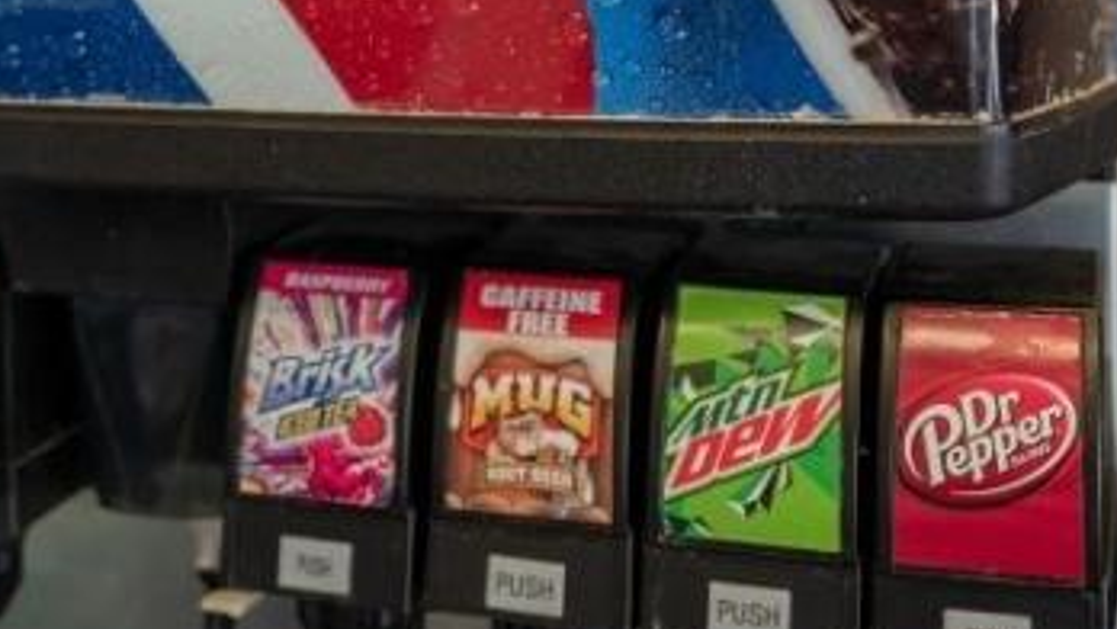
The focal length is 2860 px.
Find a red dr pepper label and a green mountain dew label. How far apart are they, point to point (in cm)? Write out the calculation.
Red dr pepper label: pixel (990, 444), depth: about 80.7 cm
Green mountain dew label: pixel (755, 418), depth: about 82.9 cm
Gap across the image: about 6.2 cm
Depth gap = 82.9 - 80.7 = 2.2 cm
Distance = sqrt(gap across the image^2 + depth gap^2) = sqrt(6.2^2 + 2.2^2) = 6.6 cm
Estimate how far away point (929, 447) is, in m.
0.812
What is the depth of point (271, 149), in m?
0.857
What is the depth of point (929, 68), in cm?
78.9
